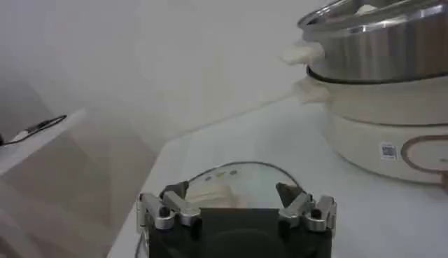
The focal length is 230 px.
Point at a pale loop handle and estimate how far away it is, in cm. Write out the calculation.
Location: (305, 52)
Opposite edges: (283, 53), (323, 51)
Span in the image = sqrt((323 - 283)**2 + (53 - 51)**2) = 40 px
Real span ~ 5.2 cm
Depth = focal length * real span / span in the image = 230 * 5.2 / 40 = 29.9 cm
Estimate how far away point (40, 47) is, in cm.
65.0
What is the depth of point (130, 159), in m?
0.816
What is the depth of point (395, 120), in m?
0.259
